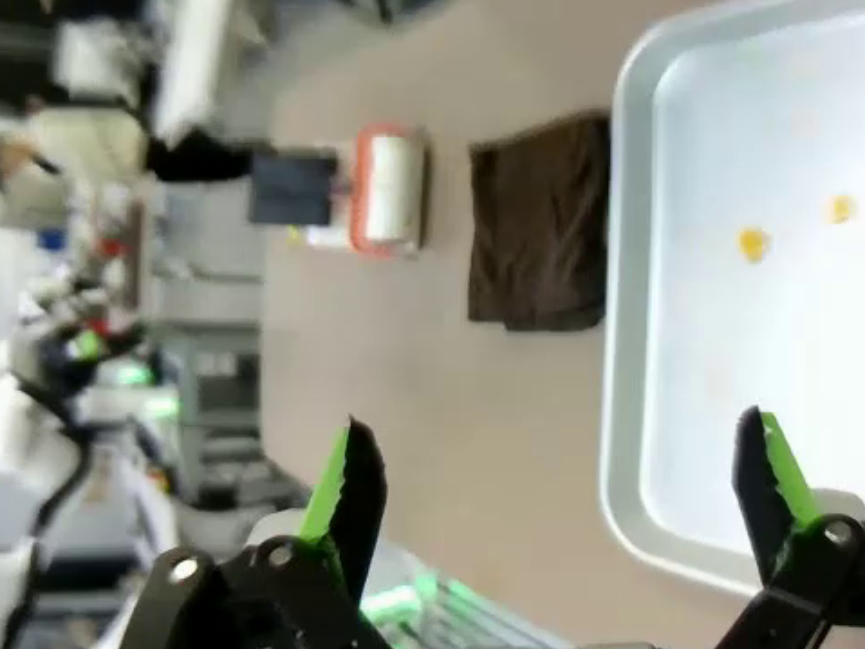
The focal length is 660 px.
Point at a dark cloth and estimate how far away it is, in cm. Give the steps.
Pixel: (540, 183)
Edge pixels: (536, 330), (541, 129)
Apparent size = sqrt((541 - 536)^2 + (330 - 129)^2) = 201 px
Physical size: about 15.8 cm
Distance = focal length * physical size / apparent size = 660 * 15.8 / 201 = 51.9 cm
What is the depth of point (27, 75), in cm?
393.2
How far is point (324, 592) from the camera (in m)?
0.086
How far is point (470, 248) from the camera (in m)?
0.597
